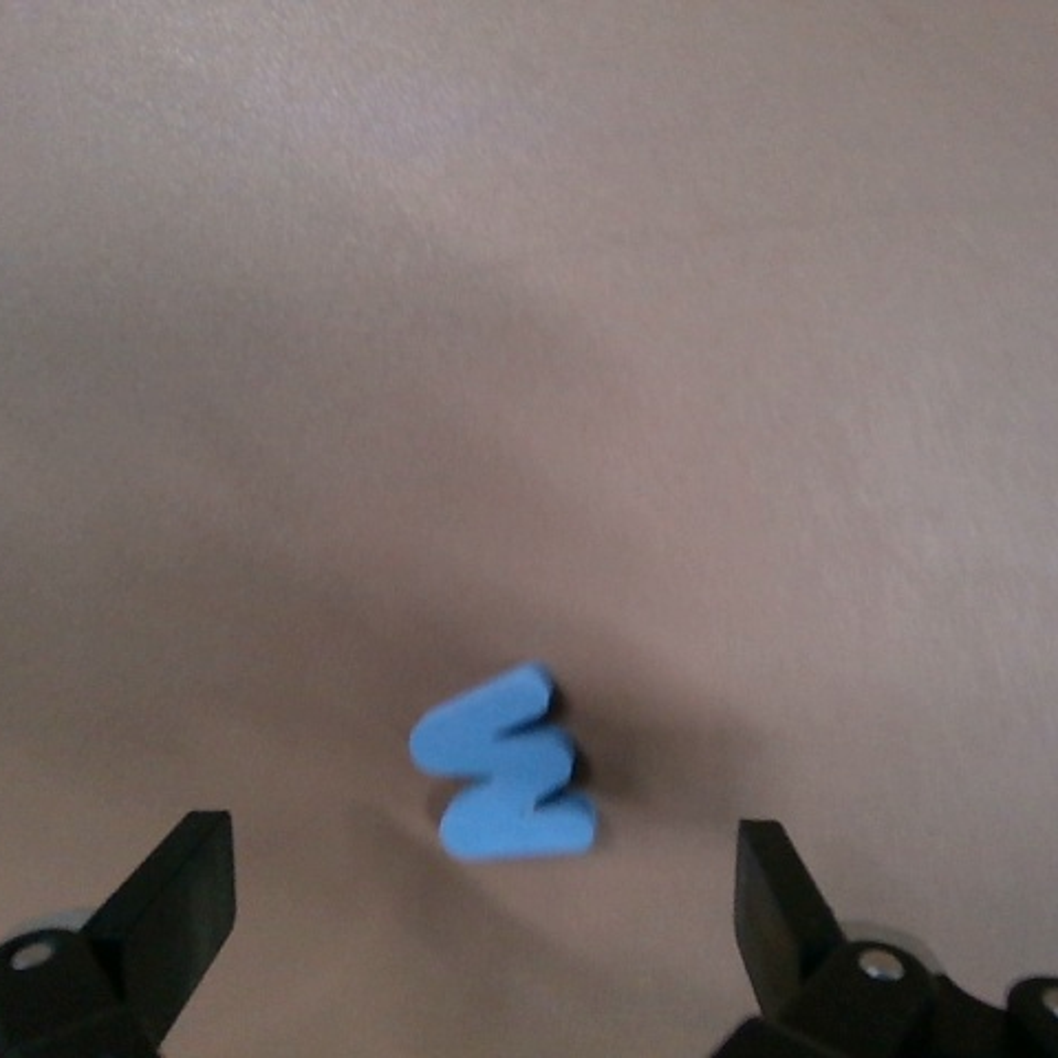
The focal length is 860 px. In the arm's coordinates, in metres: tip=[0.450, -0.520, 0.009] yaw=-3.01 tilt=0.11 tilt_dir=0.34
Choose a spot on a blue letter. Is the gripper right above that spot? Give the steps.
Blue letter: at (505, 765)
Spot straight below the gripper: (495, 836)
Offset right in the image ≈ 0.002 m
Offset up in the image ≈ 0.015 m
Image right, in the arm's axes = (cos(yaw), sin(yaw)) = (cos(-3.01), sin(-3.01)) = (-0.991, -0.131)
Image up, in the arm's axes = (-sin(yaw), cos(yaw)) = (0.131, -0.991)
Move = offset right × image right + offset up × image up = 0.002 × (-0.991, -0.131) + 0.015 × (0.131, -0.991) = (0.000, -0.015) m
New position = tip + move = (0.450, -0.520) + (0.000, -0.015) = (0.450, -0.535) m
Length of the move = √(0.000² + (-0.015)²) = 0.015 m
Lined up (within 0.02 m)? 0.015 < 0.02, so yes
